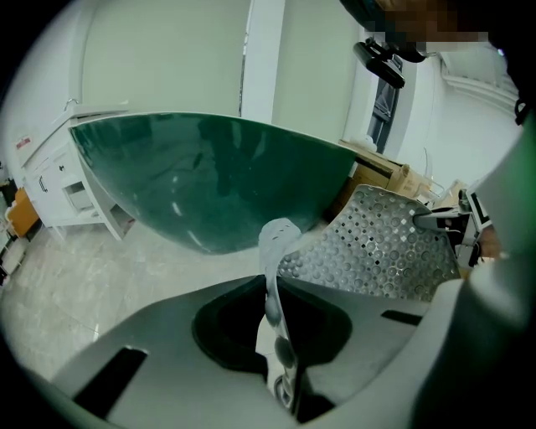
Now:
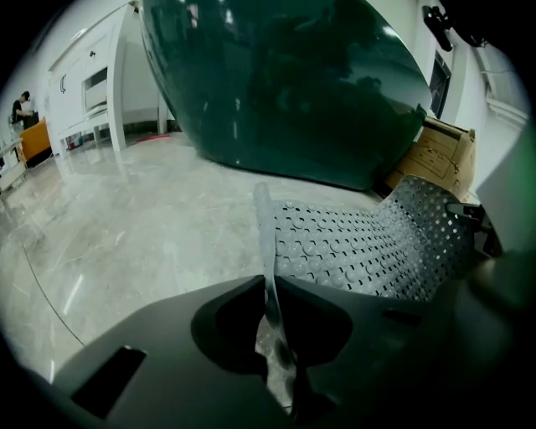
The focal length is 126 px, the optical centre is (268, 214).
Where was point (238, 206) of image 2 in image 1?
[198, 282]
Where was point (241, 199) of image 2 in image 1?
[200, 275]
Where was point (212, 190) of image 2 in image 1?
[180, 270]
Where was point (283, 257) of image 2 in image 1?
hidden
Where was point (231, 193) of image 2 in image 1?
[193, 270]
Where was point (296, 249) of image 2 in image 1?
hidden
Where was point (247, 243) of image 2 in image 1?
hidden
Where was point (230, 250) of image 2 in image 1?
hidden
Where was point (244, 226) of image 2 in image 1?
hidden
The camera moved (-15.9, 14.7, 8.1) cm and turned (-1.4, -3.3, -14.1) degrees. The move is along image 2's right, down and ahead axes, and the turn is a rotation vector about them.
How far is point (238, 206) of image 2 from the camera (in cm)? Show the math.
Match in image 1: (198, 282)
Lens distortion: too large to triangulate
Depth by eye ≈ 23.6 cm
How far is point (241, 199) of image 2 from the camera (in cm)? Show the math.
Match in image 1: (200, 275)
Lens distortion: too large to triangulate
Depth by eye ≈ 25.4 cm
